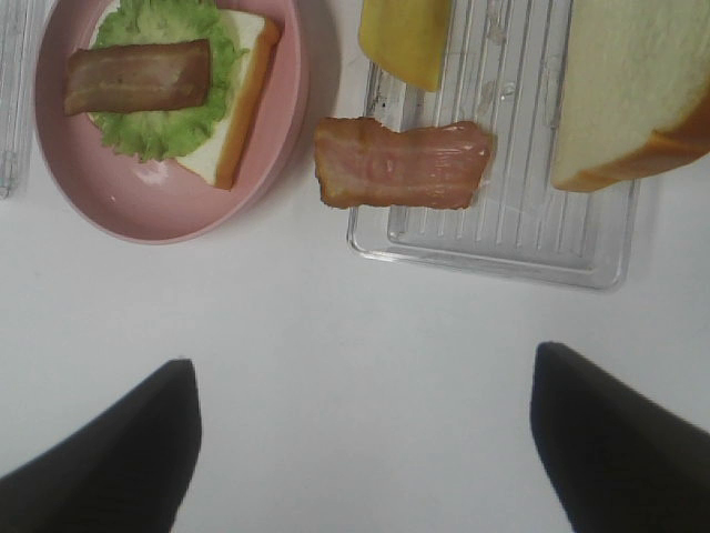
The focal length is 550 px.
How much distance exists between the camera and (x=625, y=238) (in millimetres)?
291

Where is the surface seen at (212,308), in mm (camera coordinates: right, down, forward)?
(-96, 42, 373)

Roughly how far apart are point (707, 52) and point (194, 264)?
30.8cm

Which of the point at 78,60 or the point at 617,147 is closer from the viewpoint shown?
the point at 617,147

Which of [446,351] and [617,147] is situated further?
[446,351]

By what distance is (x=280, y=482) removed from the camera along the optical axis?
0.355 metres

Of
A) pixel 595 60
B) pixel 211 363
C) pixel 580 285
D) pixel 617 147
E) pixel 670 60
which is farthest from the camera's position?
pixel 211 363

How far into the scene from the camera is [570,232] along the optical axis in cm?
30.0

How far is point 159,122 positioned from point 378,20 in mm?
162

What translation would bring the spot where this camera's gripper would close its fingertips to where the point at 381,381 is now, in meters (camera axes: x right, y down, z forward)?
(0.016, 0.050, 0.213)

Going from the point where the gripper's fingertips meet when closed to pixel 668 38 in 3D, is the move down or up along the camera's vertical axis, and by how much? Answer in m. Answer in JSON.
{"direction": "up", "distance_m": 0.103}

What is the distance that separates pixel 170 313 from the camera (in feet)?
1.259

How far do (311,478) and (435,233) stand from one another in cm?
17.1

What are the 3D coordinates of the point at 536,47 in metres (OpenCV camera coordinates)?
(0.100, -0.109, 0.307)

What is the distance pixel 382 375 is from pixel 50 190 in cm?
28.7

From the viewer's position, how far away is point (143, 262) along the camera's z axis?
0.391m

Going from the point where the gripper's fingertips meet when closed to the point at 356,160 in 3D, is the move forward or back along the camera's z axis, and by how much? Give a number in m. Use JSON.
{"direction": "forward", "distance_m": 0.154}

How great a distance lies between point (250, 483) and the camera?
1.187ft

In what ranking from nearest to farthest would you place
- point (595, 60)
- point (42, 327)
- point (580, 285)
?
point (595, 60) < point (580, 285) < point (42, 327)

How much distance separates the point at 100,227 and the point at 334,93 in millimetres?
175

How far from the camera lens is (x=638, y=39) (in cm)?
21.3

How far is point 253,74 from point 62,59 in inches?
6.00

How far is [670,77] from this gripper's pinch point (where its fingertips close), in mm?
154

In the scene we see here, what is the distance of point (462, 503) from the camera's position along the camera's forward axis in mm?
317

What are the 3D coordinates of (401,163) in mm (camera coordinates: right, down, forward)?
(26, -46, 309)

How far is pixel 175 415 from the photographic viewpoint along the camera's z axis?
10.6cm

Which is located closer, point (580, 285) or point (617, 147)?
point (617, 147)
